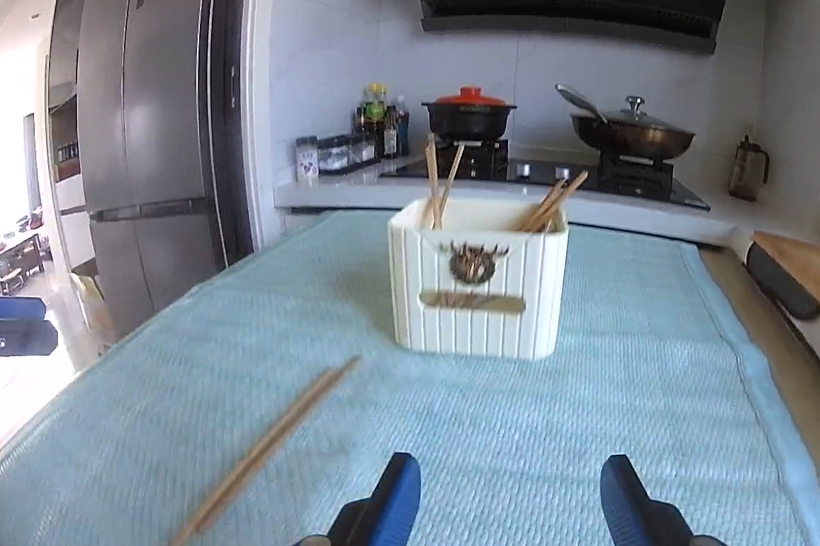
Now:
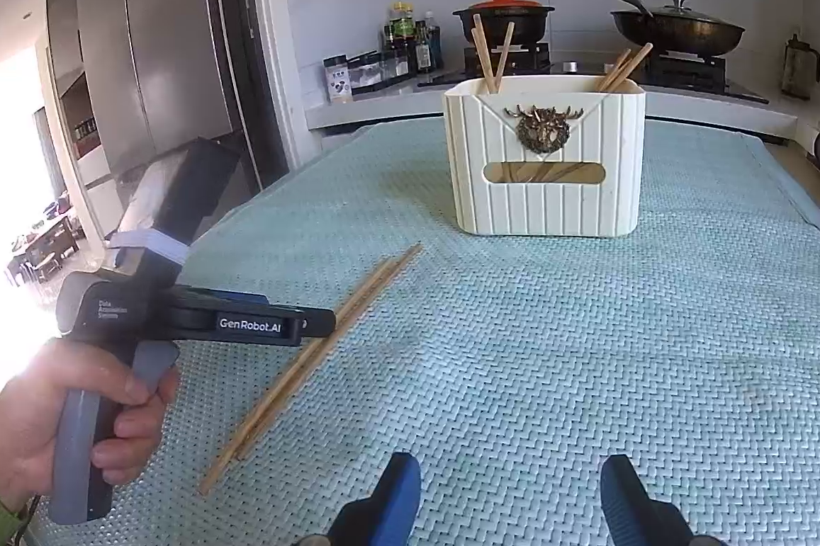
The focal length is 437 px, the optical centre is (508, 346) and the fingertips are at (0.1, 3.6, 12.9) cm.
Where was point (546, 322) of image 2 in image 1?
[459, 442]
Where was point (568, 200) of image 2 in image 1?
[492, 326]
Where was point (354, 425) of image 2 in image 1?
[294, 518]
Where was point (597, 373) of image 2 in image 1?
[496, 489]
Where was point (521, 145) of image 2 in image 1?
[452, 276]
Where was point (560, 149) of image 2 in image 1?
[486, 283]
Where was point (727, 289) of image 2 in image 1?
[627, 412]
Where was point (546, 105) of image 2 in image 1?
[476, 243]
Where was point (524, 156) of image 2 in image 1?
[455, 287]
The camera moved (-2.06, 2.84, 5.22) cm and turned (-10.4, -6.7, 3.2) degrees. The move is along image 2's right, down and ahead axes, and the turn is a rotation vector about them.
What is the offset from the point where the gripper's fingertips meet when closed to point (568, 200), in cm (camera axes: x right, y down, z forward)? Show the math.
Match in image 1: (492, 326)
Lens distortion: too large to triangulate
Depth ≈ 33.9 cm
Right of the camera ≈ 4.9 cm
Down from the camera ≈ -11.9 cm
From the fingertips = (right, down, depth) - fingertips = (4.9, -11.9, 33.9) - (0.1, 3.6, 12.9) = (4.8, -15.5, 21.0) cm
Is that point where the fingertips would close? no
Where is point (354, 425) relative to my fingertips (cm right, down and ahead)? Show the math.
Match in image 1: (294, 518)
Lens distortion: too large to triangulate
Depth ≈ 22.1 cm
Right of the camera ≈ -8.2 cm
Down from the camera ≈ 4.3 cm
From the fingertips = (right, down, depth) - fingertips = (-8.2, 4.3, 22.1) - (0.1, 3.6, 12.9) = (-8.3, 0.7, 9.2) cm
Is that point where the fingertips would close? no
